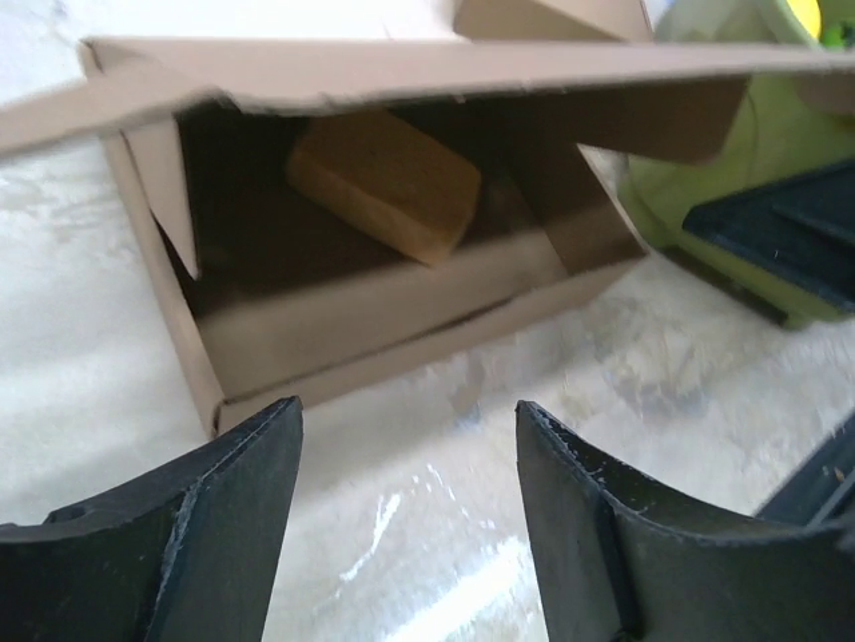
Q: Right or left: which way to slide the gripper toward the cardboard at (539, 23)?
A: Right!
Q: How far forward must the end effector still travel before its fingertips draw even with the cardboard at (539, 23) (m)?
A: 0.408 m or so.
